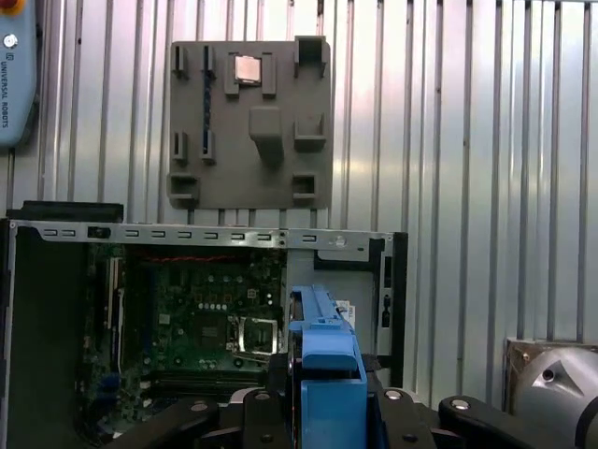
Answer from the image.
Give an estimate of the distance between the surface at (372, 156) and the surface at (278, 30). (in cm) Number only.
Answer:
21.0
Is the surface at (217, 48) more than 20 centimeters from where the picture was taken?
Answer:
yes
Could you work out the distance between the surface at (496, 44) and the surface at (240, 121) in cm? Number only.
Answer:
36.1
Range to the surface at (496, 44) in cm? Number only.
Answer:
49.6
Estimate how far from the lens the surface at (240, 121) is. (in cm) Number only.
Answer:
47.8
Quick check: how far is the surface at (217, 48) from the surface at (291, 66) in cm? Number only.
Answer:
10.1
